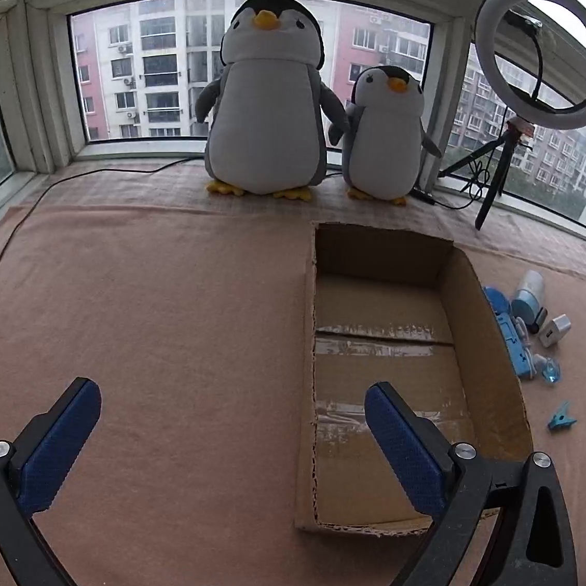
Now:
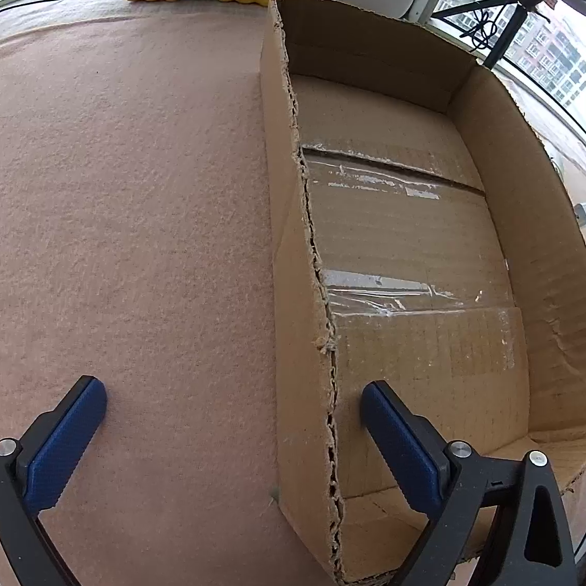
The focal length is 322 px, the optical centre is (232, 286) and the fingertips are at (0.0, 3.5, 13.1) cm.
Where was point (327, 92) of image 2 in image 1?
[344, 287]
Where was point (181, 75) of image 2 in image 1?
[251, 276]
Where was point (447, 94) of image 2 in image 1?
[433, 272]
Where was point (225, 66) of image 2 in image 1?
[279, 269]
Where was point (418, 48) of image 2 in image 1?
[407, 248]
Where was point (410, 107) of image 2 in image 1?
[405, 286]
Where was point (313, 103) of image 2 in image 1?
[334, 297]
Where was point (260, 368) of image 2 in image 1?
[290, 452]
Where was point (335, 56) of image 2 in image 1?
[351, 260]
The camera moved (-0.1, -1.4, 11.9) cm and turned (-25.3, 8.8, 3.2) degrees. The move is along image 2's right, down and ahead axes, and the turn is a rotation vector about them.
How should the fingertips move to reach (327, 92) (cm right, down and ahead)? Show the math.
Match in image 1: (344, 287)
Lens distortion: too large to triangulate
Depth ≈ 17.4 cm
Right of the camera ≈ 6.1 cm
Down from the camera ≈ -12.6 cm
Offset = (right, down, depth) − fingertips = (6.1, -12.6, 17.4) − (0.0, 3.5, 13.1) = (6.1, -16.1, 4.3) cm
Is that point where the fingertips would close? no
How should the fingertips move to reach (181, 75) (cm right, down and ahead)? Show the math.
Match in image 1: (251, 276)
Lens distortion: too large to triangulate
Depth ≈ 17.4 cm
Right of the camera ≈ -3.4 cm
Down from the camera ≈ -13.8 cm
Offset = (right, down, depth) − fingertips = (-3.4, -13.8, 17.4) − (0.0, 3.5, 13.1) = (-3.4, -17.3, 4.3) cm
Is that point where the fingertips would close? no
